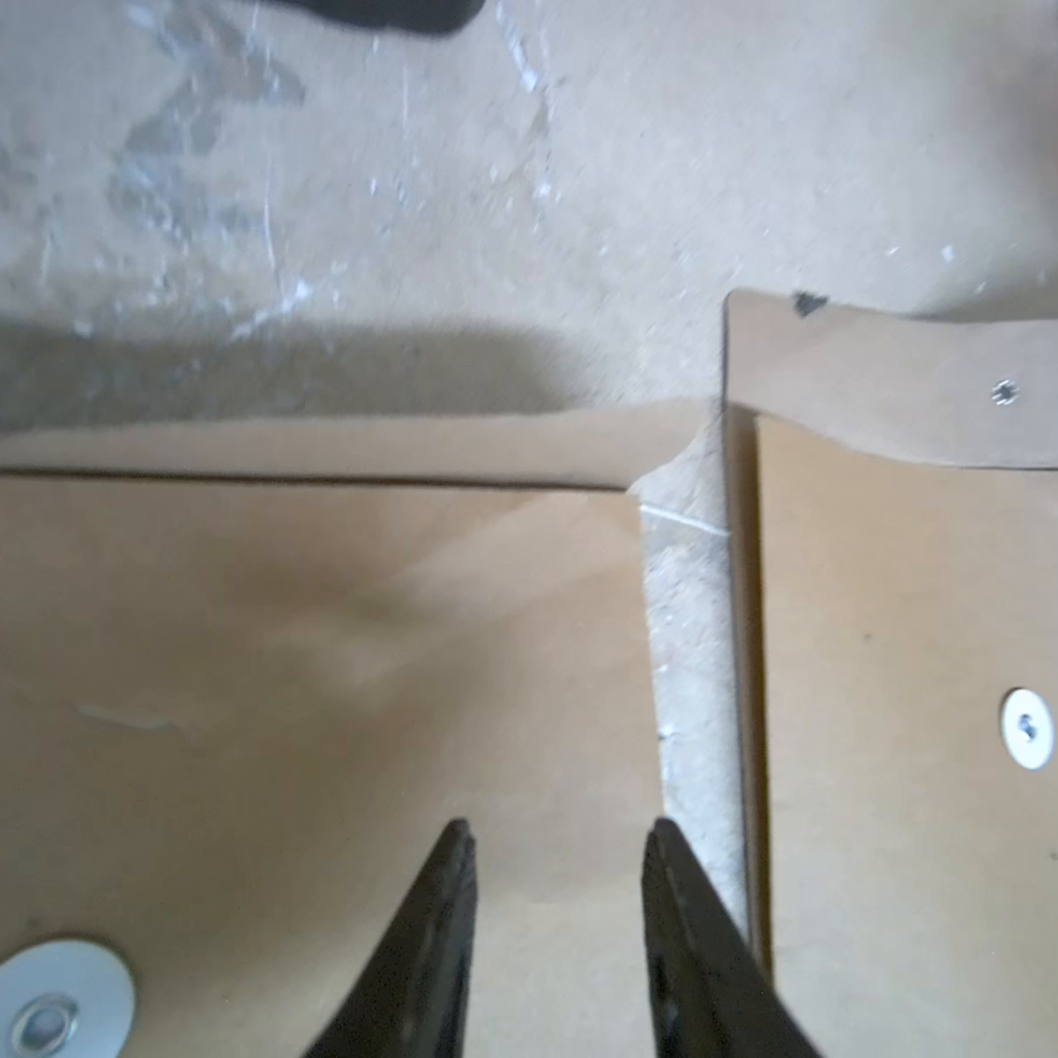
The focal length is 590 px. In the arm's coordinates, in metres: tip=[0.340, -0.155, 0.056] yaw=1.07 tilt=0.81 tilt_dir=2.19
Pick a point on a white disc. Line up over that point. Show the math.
White disc: pixel (53, 1004)
Spot straight below the gripper: (492, 807)
Error right in the image ≈ -0.074 m
Error up in the image ≈ -0.022 m
Image right, in the arm's axes = (cos(yaw), sin(yaw)) = (cos(1.07), sin(1.07)) = (0.480, 0.877)
Image up, in the arm's axes = (-sin(yaw), cos(yaw)) = (-0.877, 0.480)
Move = error right × image right + error up × image up = -0.074 × (0.480, 0.877) + (-0.022) × (-0.877, 0.480) = (-0.016, -0.075) m
New position = tip + move = (0.340, -0.155) + (-0.016, -0.075) = (0.324, -0.230) m
Length of the move = √((-0.016)² + (-0.075)²) = 0.077 m
Lined up before the move (within 0.02 m)? 0.077 ≥ 0.02, so no
